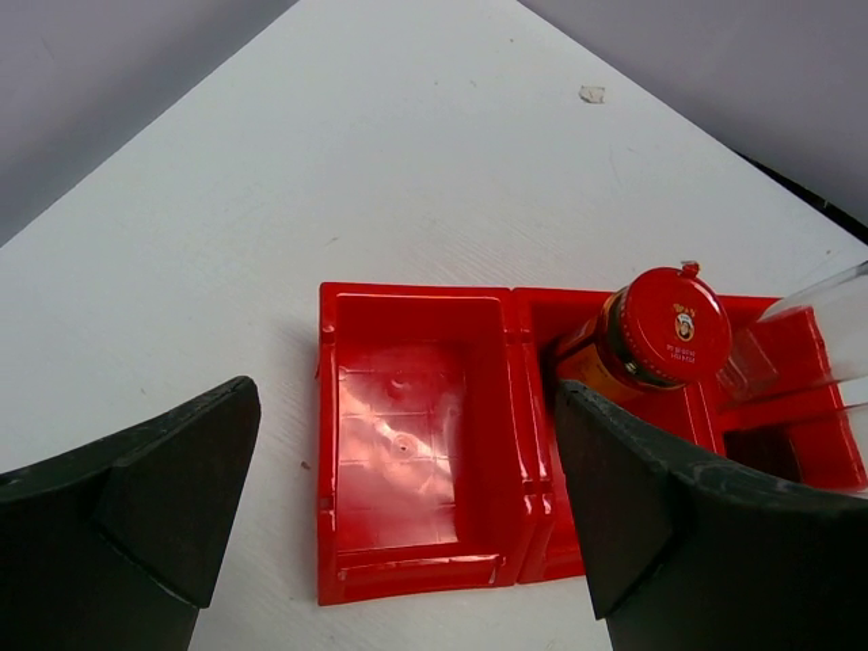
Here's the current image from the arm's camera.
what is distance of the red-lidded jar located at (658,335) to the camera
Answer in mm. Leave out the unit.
277
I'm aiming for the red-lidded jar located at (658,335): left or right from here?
right
